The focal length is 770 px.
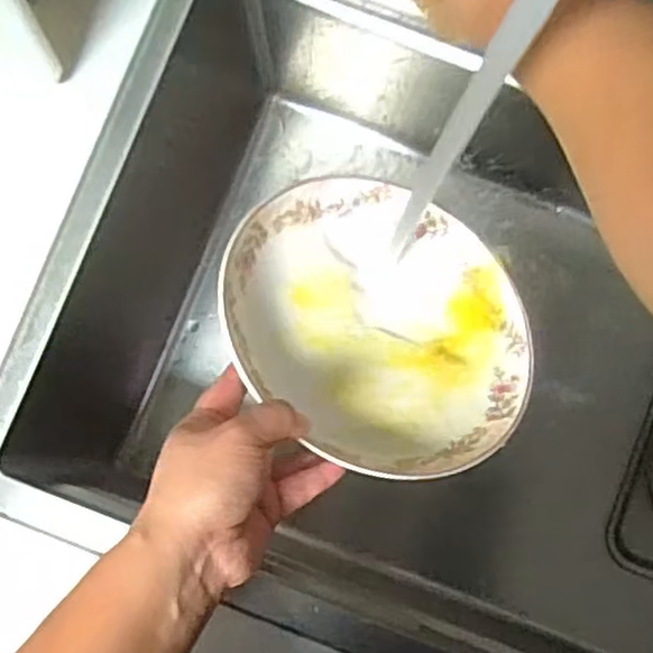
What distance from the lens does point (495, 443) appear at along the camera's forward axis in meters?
0.438

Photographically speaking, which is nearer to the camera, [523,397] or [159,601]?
[159,601]

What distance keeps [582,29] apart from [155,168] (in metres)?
0.385

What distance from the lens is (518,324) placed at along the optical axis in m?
0.492

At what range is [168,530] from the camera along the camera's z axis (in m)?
0.330

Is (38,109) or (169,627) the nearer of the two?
(169,627)

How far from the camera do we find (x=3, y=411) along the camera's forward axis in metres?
0.446

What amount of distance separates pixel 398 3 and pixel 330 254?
0.165 meters

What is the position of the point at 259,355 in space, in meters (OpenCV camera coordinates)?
(-0.038, 0.017, 0.438)

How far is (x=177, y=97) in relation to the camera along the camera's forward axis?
2.010 ft

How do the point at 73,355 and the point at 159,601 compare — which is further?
the point at 73,355

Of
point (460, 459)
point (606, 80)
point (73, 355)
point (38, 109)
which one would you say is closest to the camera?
point (606, 80)

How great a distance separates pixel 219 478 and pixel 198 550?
0.109 ft

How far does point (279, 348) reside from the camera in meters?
0.449

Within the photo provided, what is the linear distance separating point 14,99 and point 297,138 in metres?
0.267

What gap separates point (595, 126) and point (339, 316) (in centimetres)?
21.0

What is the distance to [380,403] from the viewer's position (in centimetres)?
46.1

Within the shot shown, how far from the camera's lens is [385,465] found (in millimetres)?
422

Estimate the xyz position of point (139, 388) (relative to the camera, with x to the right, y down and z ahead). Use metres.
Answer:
(-0.151, 0.051, 0.627)

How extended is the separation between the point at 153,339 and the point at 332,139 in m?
0.236

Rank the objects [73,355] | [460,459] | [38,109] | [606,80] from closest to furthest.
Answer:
[606,80] → [460,459] → [38,109] → [73,355]

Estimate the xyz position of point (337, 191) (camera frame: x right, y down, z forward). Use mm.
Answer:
(7, -84, 500)

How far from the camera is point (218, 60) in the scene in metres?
0.631
